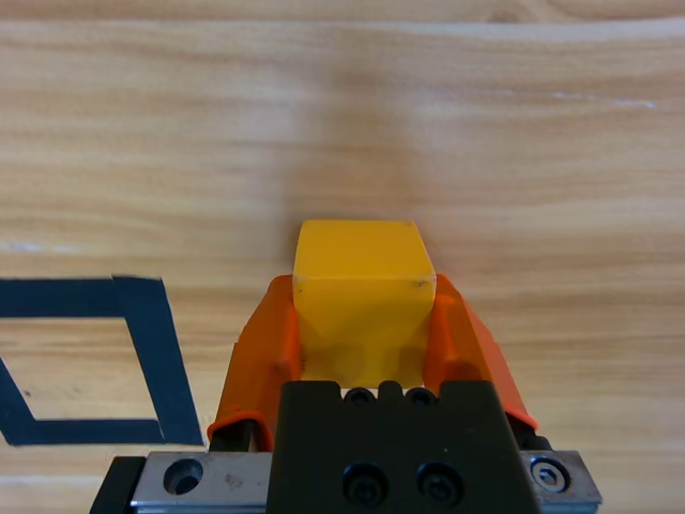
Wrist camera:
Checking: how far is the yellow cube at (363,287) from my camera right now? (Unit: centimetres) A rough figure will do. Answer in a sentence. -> From the viewpoint of this photo, the yellow cube at (363,287) is 12 cm away.
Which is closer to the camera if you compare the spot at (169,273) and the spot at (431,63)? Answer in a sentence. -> From the camera's viewpoint, the closer of the spot at (169,273) and the spot at (431,63) is the spot at (431,63).
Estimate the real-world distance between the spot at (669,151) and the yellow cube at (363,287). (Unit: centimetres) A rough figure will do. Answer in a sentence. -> Between the spot at (669,151) and the yellow cube at (363,287), the distance is 11 cm.
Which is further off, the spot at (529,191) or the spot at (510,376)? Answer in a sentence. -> Of the spot at (529,191) and the spot at (510,376), the camera is farther from the spot at (529,191).
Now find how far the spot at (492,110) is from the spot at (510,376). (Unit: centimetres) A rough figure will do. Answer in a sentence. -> The segment joining the spot at (510,376) and the spot at (492,110) has a length of 8 cm.
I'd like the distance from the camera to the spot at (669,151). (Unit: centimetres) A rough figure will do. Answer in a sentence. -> In camera coordinates, the spot at (669,151) has a depth of 14 cm.
